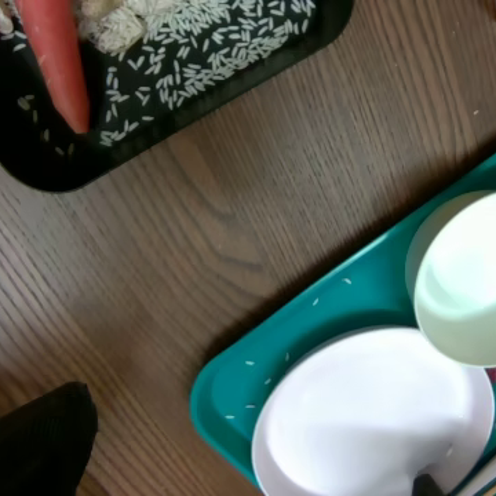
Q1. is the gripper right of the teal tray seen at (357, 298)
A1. no

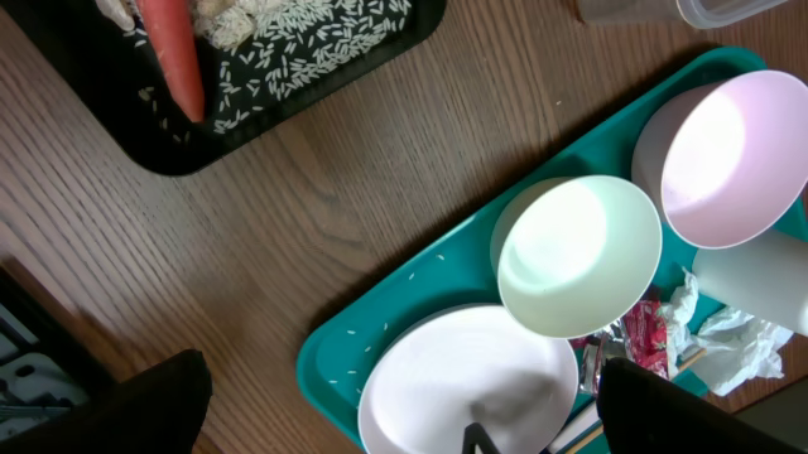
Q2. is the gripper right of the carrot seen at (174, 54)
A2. yes

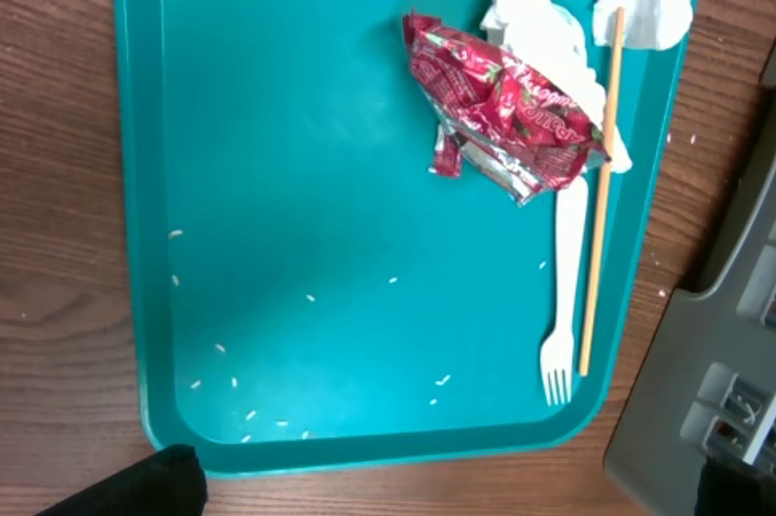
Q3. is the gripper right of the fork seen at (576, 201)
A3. no

